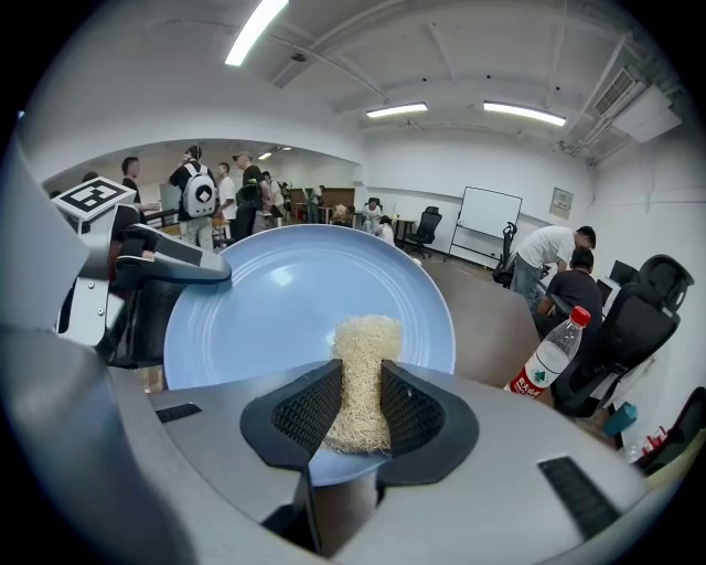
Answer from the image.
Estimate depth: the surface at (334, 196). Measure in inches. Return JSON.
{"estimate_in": 209.8}

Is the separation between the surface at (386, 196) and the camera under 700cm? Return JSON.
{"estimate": true}

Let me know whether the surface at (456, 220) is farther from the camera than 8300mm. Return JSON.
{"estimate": false}

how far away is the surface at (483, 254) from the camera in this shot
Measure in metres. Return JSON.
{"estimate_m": 3.114}

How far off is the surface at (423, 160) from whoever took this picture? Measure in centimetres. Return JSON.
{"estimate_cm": 336.4}

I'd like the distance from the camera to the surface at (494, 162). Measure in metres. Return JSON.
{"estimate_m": 2.432}

